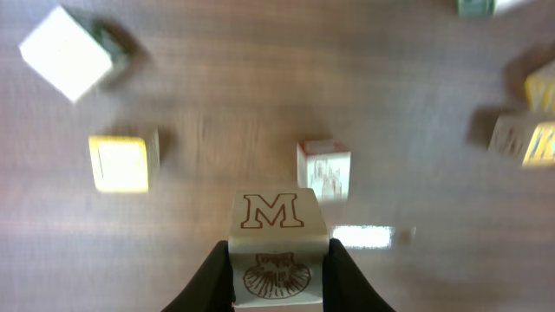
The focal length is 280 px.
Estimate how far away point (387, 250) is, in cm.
25.8
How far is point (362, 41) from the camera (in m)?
0.184
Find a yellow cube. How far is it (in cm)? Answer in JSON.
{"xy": [124, 155], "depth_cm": 15.7}
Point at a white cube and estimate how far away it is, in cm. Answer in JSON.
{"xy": [70, 50], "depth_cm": 13.5}
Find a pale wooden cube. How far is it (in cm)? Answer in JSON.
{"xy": [278, 233], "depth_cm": 8.8}
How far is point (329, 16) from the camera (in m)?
0.175
